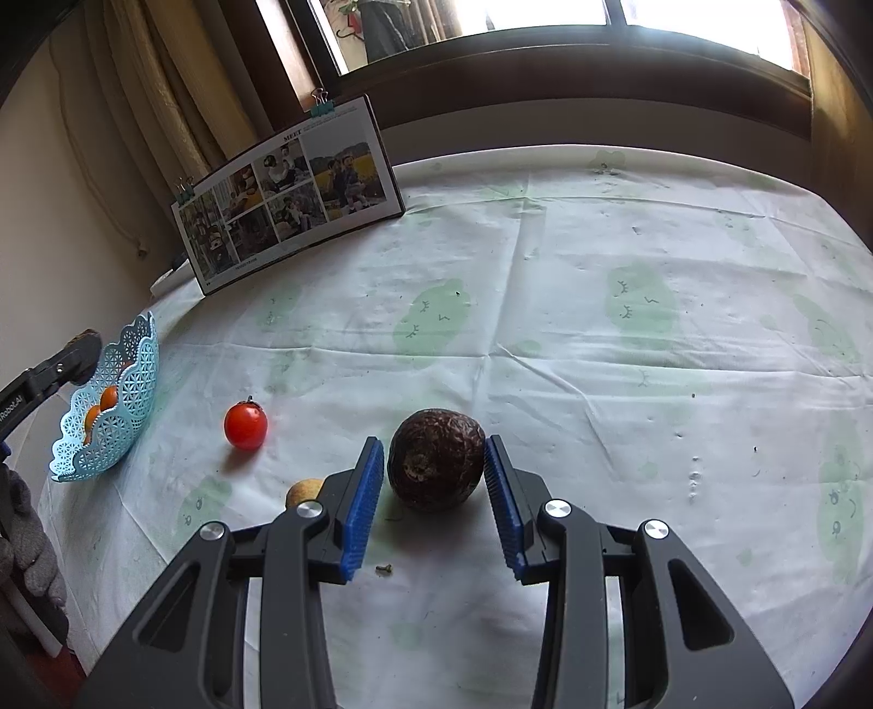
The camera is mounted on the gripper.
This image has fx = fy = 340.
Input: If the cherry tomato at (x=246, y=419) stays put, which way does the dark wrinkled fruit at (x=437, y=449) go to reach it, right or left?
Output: Left.
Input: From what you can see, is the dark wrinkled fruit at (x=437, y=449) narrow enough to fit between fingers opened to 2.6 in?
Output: Yep.
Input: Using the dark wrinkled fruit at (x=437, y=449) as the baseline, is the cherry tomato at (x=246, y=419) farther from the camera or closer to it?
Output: Farther.
